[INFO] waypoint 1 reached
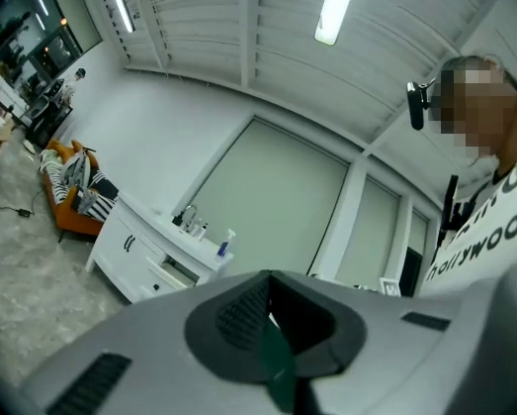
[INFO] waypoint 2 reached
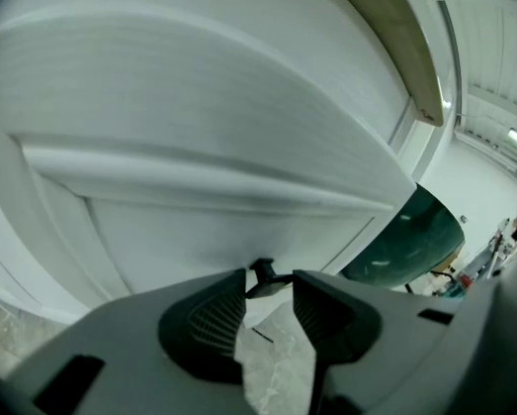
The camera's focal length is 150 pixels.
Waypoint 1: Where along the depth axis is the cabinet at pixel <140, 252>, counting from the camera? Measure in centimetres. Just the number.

89

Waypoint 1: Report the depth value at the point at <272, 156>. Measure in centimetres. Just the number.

184

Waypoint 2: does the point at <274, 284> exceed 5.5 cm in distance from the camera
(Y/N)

Y

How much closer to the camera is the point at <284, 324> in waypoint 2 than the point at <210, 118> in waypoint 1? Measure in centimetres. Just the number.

127

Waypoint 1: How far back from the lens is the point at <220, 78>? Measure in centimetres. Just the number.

179

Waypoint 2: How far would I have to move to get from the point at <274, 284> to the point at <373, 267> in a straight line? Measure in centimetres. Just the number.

95

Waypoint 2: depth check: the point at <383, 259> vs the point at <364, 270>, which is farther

point at <364, 270>

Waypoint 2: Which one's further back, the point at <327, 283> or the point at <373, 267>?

point at <373, 267>

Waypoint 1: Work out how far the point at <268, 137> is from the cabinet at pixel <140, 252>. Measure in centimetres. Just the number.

188

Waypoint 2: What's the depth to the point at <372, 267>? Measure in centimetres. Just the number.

72

